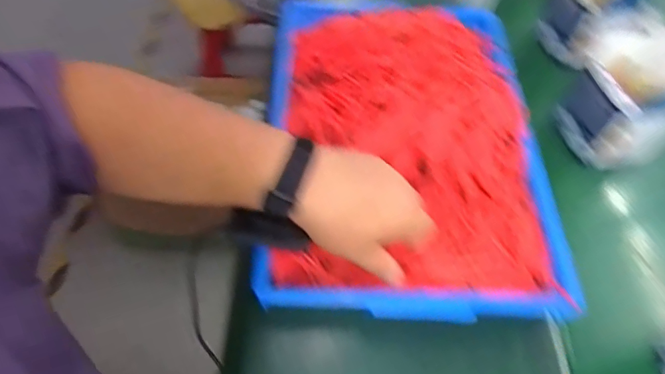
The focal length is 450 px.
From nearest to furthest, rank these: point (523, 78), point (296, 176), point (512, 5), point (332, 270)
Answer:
point (296, 176) → point (332, 270) → point (523, 78) → point (512, 5)

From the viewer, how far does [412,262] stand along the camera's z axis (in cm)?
42.8

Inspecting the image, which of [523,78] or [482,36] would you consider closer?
[482,36]

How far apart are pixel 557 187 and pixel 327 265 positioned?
0.381 metres

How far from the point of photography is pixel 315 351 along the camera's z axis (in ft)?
1.485

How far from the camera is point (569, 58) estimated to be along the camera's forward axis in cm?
62.9

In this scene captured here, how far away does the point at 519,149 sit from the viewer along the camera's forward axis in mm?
479

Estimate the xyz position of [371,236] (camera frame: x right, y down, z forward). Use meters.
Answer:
(0.031, 0.039, 0.356)

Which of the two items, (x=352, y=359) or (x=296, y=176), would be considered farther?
(x=352, y=359)

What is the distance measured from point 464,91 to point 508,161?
9.3cm

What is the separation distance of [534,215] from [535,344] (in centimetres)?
12.3

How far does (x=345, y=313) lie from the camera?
44.6 cm

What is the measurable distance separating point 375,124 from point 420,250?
0.138 metres

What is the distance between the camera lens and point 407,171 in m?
0.457

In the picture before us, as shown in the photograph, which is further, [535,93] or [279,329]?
[535,93]

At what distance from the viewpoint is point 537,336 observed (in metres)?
0.426

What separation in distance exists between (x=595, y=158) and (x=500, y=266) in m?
0.216

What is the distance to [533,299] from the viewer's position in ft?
1.310

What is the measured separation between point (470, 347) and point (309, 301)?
0.172 meters

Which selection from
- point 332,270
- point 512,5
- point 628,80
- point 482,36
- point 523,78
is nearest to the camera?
point 332,270

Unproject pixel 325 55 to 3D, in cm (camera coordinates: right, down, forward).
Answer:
(-0.8, -15.8, 53.2)

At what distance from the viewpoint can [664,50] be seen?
0.486m

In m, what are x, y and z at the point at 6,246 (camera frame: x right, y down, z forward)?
(-0.183, 0.034, 0.248)
